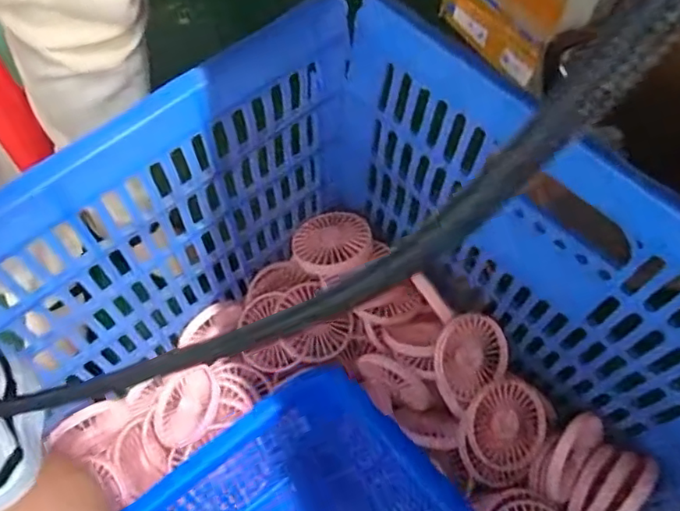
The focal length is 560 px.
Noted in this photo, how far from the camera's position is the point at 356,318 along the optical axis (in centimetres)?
63.6

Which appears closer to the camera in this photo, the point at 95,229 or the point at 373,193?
the point at 95,229

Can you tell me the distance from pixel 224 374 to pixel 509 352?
310mm

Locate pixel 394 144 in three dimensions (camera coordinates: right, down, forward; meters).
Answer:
(0.049, -0.101, 0.511)

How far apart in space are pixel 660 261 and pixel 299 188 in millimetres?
336

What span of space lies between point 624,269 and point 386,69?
0.242m

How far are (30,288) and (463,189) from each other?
34.1 centimetres

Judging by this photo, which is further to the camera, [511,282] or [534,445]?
[534,445]

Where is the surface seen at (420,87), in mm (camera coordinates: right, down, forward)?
(64, -133, 445)

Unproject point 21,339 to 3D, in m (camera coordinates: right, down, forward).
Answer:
(-0.240, 0.063, 0.418)

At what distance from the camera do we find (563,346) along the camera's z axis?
52.1 centimetres

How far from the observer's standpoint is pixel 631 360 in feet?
1.497

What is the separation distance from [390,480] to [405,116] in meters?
0.330

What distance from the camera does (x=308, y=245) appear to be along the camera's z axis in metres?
0.616

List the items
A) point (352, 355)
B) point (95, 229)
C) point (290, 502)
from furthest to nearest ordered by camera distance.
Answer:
point (352, 355), point (290, 502), point (95, 229)

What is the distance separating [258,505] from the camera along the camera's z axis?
56.1 cm

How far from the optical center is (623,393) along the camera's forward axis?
48.8cm

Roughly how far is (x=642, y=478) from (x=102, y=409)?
52.3 centimetres

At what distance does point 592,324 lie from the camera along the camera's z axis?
1.532ft

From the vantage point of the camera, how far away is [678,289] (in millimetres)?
381

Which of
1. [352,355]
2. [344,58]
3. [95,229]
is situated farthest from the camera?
[352,355]

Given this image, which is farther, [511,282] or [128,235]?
[511,282]

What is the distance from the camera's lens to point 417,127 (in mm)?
474
